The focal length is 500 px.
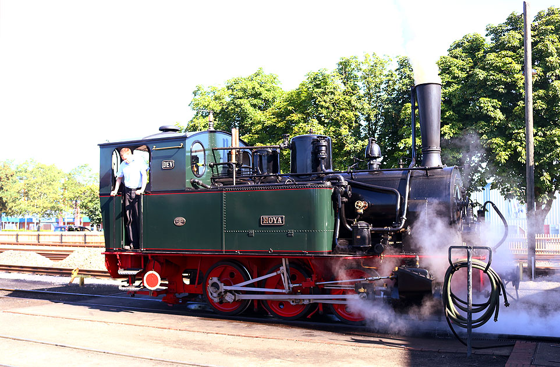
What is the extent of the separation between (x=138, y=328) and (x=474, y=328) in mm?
4929

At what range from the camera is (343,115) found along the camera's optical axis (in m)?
20.6

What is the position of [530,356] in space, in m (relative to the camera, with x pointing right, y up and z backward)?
(2.87, -1.97, -5.77)

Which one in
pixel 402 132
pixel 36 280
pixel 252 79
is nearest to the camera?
pixel 36 280

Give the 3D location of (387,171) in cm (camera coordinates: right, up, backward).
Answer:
(175, 19, -819)

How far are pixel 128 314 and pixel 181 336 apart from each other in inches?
89.9

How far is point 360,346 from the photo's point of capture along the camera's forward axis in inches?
260

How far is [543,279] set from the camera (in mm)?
13109

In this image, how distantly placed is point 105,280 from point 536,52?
16.4 metres

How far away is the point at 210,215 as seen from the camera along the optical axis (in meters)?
8.46

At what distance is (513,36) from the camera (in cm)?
1817

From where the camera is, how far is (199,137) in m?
9.02

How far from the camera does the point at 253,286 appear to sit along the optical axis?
8430 millimetres

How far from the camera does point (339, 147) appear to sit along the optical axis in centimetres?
2036

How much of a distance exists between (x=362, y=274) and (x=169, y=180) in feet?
12.0

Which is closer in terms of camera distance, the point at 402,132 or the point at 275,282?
the point at 275,282

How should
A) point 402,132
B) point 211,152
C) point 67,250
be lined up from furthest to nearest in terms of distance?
point 67,250, point 402,132, point 211,152

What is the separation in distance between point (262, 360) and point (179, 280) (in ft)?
12.3

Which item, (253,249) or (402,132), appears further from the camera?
(402,132)

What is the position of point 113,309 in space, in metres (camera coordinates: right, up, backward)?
(-3.17, -2.39, -9.58)

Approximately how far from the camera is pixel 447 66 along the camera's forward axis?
18.8m

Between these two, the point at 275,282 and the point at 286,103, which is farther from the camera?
the point at 286,103

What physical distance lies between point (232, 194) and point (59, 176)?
6832 cm
